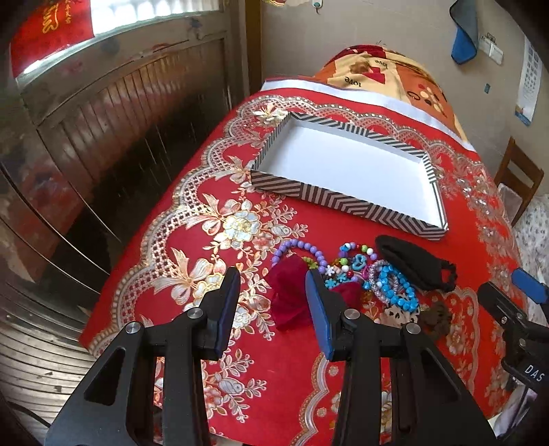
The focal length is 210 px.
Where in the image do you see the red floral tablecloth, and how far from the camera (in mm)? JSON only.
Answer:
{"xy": [213, 220], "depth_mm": 297}

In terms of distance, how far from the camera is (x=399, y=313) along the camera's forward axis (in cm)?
19.5

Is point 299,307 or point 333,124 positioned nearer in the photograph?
point 299,307

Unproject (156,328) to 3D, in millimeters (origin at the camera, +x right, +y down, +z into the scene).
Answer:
(-47, 43, 70)

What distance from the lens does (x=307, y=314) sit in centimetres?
20.6

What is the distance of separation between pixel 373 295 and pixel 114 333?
0.340 m

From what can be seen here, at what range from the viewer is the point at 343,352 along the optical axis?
6.4 centimetres

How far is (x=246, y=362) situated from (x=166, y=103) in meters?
0.531

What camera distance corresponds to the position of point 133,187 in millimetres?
381

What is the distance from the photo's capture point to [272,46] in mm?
640

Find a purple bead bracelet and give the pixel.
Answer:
[300, 245]

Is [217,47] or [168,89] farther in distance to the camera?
[217,47]

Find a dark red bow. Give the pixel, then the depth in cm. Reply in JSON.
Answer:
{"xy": [292, 295], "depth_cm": 21.3}

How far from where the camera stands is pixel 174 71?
1.215 feet

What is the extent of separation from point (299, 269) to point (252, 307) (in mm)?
70

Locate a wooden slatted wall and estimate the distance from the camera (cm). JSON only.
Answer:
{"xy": [113, 113], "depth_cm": 26.7}

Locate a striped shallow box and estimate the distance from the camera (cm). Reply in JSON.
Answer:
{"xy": [347, 201], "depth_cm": 28.2}

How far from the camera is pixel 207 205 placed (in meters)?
0.313

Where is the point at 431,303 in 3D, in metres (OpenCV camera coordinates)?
(0.223, 0.110, 0.218)

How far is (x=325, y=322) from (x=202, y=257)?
21.7 centimetres

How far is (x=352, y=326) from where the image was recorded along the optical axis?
2.77 inches

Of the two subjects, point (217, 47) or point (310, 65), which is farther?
point (310, 65)
